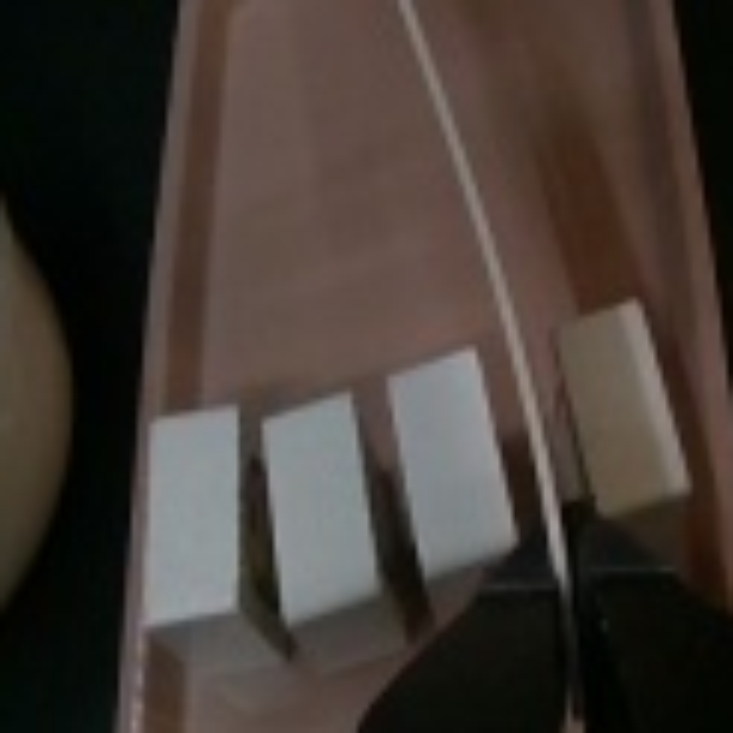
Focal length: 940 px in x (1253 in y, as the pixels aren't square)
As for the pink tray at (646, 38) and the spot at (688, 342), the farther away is the pink tray at (646, 38).
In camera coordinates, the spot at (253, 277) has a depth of 28.4cm.
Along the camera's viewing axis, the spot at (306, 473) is 21.2cm out.
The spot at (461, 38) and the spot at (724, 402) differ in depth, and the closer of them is the spot at (724, 402).
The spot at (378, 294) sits 27.5cm from the camera.
